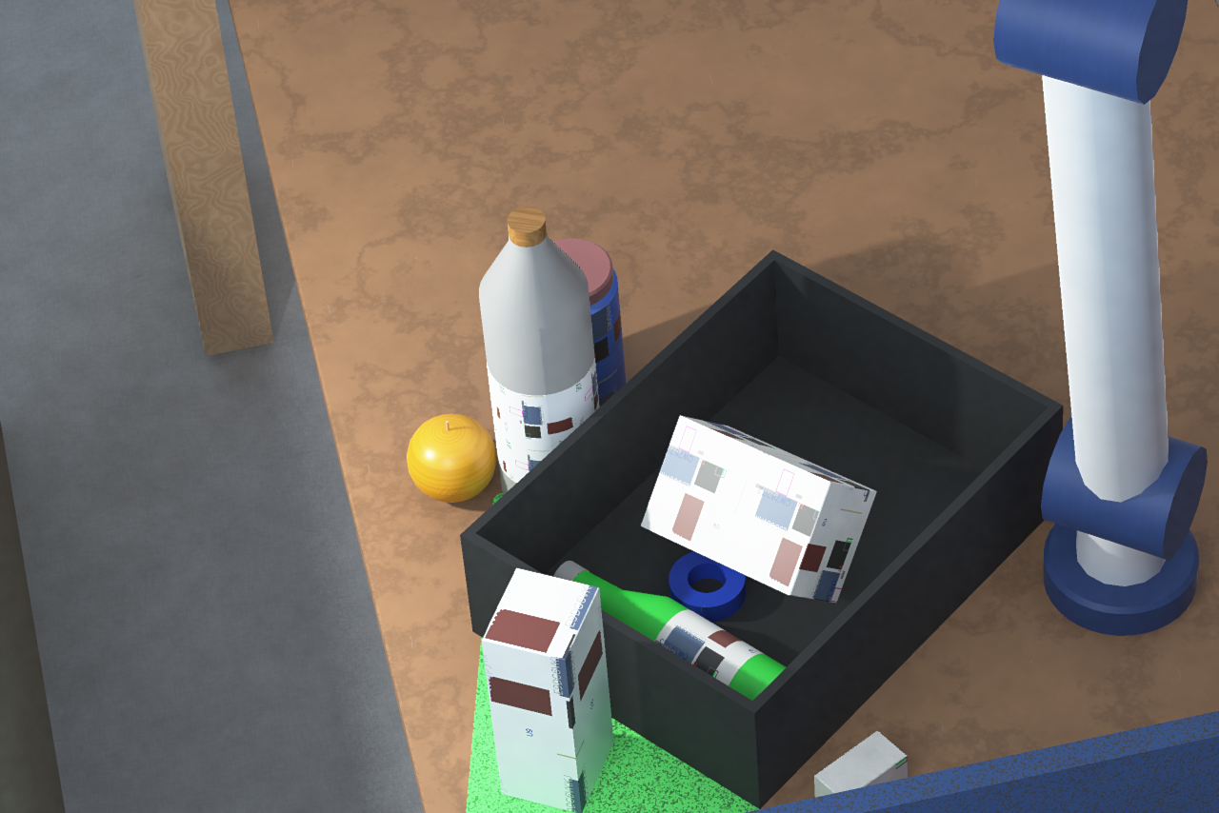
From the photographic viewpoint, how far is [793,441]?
3510 millimetres

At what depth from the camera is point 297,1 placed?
393.7 centimetres

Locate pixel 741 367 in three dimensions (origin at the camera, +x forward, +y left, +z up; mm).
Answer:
(3534, -112, 33)

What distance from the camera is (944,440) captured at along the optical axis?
3489 millimetres

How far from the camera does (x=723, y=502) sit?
3335mm

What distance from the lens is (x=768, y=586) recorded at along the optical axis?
3.401m

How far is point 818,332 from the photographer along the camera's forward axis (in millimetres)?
3516

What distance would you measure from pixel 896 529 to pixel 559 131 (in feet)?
1.891

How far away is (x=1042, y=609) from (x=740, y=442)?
11.19 inches

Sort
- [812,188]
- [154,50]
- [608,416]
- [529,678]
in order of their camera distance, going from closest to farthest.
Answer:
[529,678]
[608,416]
[812,188]
[154,50]

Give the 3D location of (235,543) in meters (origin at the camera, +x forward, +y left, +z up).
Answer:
(4.543, 0.409, -0.149)

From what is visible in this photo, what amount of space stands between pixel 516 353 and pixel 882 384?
1.156ft

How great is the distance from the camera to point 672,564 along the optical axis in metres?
3.424

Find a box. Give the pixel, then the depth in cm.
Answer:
(549, 690), 315.3 cm

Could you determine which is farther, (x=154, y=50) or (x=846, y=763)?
(x=154, y=50)

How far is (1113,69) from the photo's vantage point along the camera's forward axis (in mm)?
2772

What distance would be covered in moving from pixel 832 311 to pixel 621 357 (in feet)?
0.608

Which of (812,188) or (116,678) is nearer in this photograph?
(812,188)
